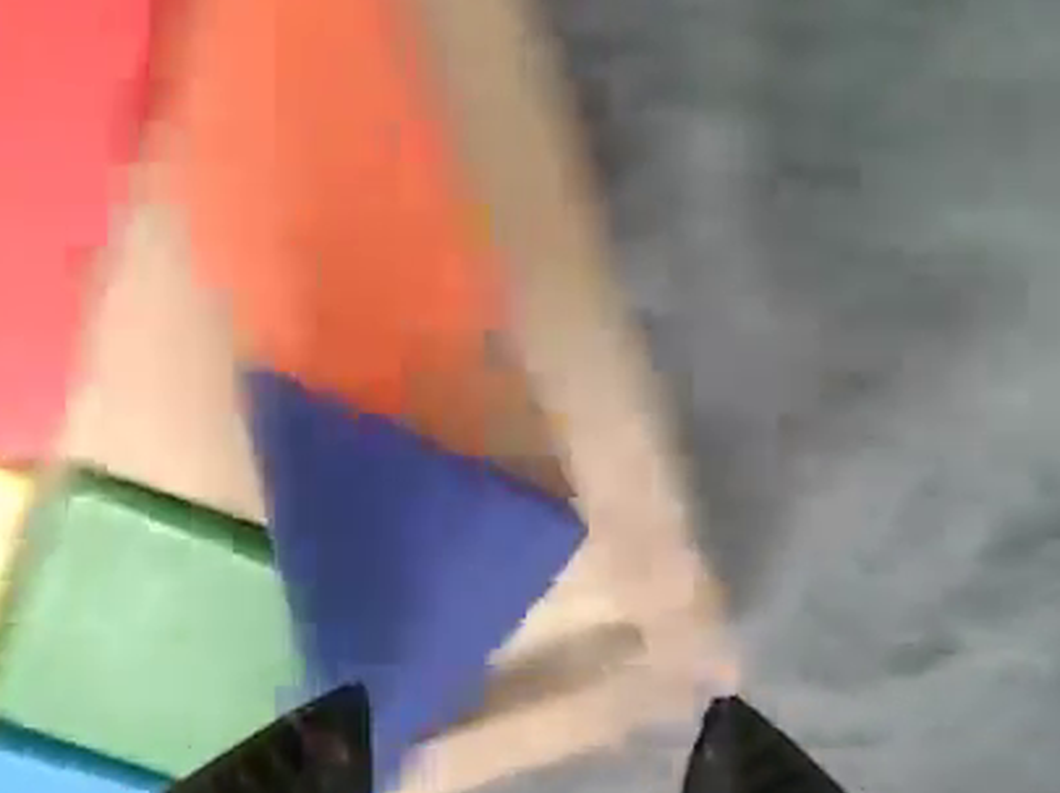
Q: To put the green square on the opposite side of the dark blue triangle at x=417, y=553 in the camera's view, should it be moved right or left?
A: right
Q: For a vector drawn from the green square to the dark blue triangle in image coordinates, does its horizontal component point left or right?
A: right
